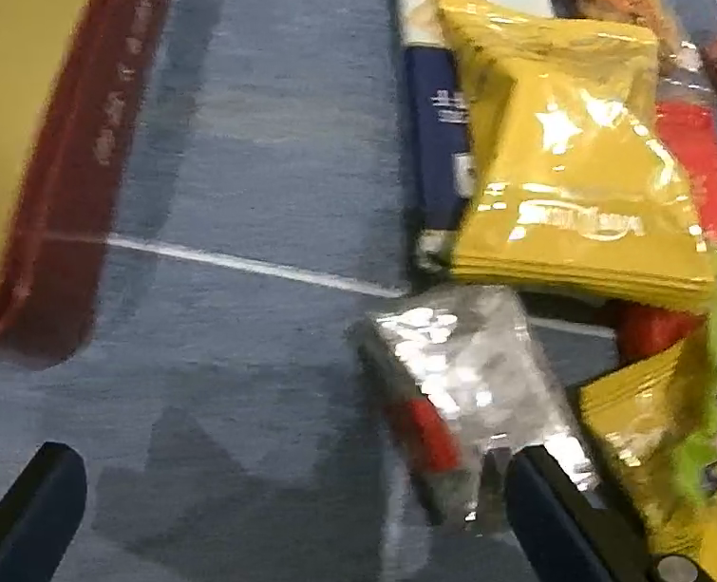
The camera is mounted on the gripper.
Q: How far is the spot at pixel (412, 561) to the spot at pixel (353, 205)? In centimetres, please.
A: About 10.5 centimetres
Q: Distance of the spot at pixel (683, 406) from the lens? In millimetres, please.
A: About 149 millimetres
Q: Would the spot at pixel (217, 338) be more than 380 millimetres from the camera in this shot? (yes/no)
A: No
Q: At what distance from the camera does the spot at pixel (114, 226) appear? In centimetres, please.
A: About 16.3 centimetres
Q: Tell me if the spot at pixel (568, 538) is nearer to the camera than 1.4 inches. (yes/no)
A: No
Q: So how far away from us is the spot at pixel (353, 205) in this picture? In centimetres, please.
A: About 17.3 centimetres
